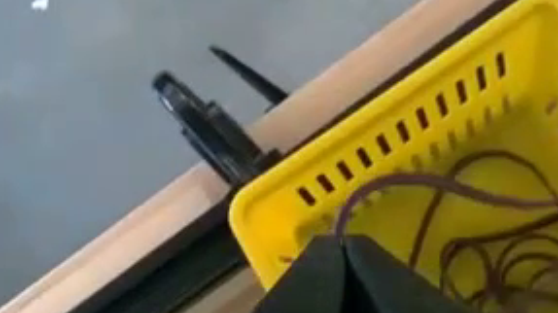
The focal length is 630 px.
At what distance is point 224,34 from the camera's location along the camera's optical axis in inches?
51.07

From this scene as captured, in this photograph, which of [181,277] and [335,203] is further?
[181,277]

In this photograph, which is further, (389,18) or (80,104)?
(80,104)

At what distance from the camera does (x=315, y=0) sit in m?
1.255

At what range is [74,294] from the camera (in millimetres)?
241

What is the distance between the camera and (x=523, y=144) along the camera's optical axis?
213 mm

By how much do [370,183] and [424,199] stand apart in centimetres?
2.7

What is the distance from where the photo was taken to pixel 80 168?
1315 millimetres

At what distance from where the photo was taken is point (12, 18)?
4.867 ft

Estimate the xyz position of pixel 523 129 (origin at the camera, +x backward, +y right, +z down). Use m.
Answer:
(-0.213, 0.083, -0.009)

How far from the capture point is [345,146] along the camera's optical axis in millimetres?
182

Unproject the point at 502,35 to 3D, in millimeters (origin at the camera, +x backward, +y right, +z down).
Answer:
(-175, 62, -34)

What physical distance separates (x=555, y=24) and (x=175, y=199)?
14.6 cm

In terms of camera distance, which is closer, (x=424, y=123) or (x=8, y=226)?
(x=424, y=123)

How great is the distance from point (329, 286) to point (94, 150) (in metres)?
1.294

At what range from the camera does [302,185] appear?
0.186 meters

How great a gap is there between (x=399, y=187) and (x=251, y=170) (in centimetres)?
5.4
